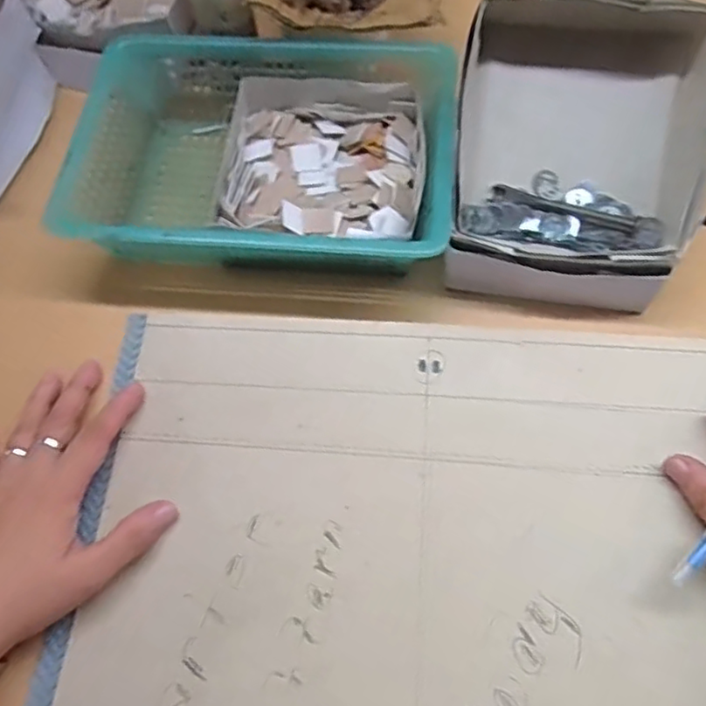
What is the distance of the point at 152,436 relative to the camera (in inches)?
14.98

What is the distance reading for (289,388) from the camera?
1.292 feet

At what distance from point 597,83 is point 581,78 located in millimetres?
10

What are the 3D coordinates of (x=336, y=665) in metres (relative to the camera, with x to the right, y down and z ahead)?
(-0.008, 0.161, 0.324)

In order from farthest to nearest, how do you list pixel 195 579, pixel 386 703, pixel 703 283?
1. pixel 703 283
2. pixel 195 579
3. pixel 386 703

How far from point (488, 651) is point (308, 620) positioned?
9.4 cm

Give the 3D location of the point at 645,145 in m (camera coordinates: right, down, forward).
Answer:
(0.185, -0.131, 0.398)

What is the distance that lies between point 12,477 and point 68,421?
0.143 feet

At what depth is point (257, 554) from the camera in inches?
13.85

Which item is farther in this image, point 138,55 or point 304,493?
point 138,55

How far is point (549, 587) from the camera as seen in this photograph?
1.099 ft

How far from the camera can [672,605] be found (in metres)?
0.323

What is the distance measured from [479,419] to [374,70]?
256 millimetres

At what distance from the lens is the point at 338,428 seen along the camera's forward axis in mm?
379

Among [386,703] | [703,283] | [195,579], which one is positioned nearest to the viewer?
[386,703]

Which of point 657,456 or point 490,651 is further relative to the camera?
point 657,456

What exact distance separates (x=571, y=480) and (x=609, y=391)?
0.061 m

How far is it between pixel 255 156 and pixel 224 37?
0.285 ft

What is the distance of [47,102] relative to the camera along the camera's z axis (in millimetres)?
493

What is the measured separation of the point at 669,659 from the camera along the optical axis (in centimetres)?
31.3

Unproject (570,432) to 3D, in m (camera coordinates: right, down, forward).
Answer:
(0.127, 0.047, 0.369)

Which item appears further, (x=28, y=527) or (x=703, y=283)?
(x=703, y=283)

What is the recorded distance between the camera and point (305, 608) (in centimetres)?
33.7
